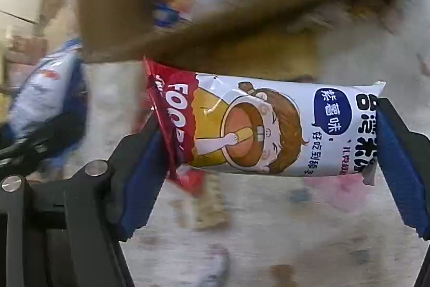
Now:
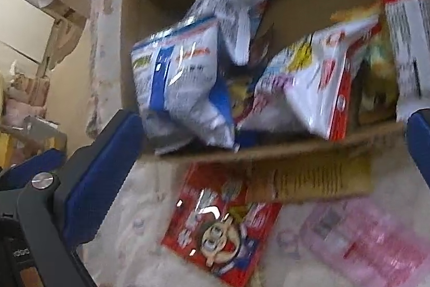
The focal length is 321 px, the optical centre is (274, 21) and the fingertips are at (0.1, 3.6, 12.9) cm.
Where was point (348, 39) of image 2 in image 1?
out of view
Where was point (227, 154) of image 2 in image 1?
[168, 32]
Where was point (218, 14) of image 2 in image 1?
out of view
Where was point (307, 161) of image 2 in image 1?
[249, 45]
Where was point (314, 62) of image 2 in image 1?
out of view
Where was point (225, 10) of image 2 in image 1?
out of view
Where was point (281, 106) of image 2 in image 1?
out of view
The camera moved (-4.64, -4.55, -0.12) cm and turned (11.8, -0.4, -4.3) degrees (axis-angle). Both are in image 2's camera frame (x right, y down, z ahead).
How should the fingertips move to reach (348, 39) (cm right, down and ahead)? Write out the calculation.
Same point in image 1: out of view, so can't triangulate
Depth ≈ 21.2 cm
Right of the camera = (x - centre x) · depth / focal length = (348 - 274) · 21.2 / 321 = 4.9 cm
Down from the camera = (y - centre y) · depth / focal length = (39 - 21) · 21.2 / 321 = 1.2 cm
Offset = (right, down, depth) - fingertips = (4.9, 1.2, 21.2) - (0.1, 3.6, 12.9) = (4.8, -2.4, 8.3) cm
If I closed now, would that point be between the fingertips? no
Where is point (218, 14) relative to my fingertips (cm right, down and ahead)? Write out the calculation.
Same point in image 1: out of view, so can't triangulate
Depth ≈ 26.3 cm
Right of the camera = (x - centre x) · depth / focal length = (218 - 274) · 26.3 / 321 = -4.6 cm
Down from the camera = (y - centre y) · depth / focal length = (14 - 21) · 26.3 / 321 = -0.6 cm
Offset = (right, down, depth) - fingertips = (-4.6, -0.6, 26.3) - (0.1, 3.6, 12.9) = (-4.7, -4.2, 13.4) cm
If I closed now, would that point be between the fingertips? no
